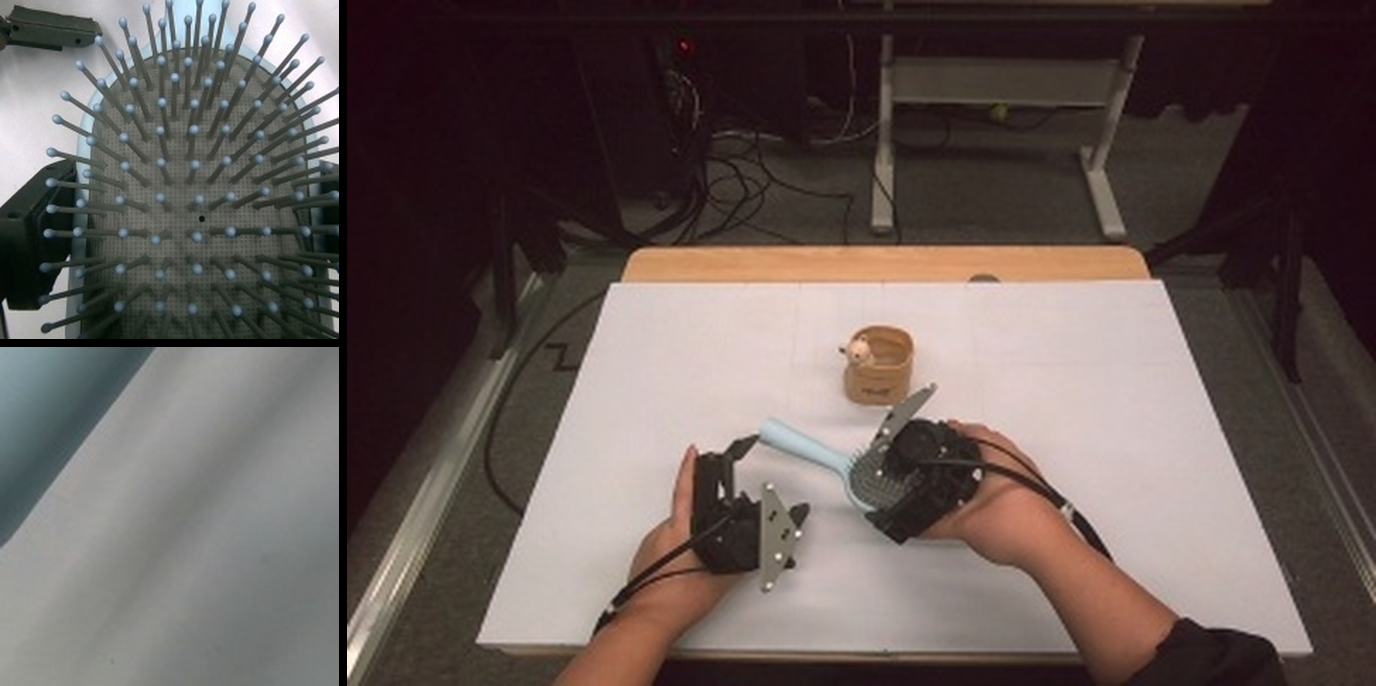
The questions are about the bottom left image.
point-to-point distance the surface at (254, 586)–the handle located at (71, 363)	0.066 m.
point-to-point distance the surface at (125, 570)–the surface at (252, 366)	0.071 m.
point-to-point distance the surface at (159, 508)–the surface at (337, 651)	0.071 m.
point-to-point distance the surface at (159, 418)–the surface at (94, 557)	0.052 m.
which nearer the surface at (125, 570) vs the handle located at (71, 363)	The handle located at (71, 363).
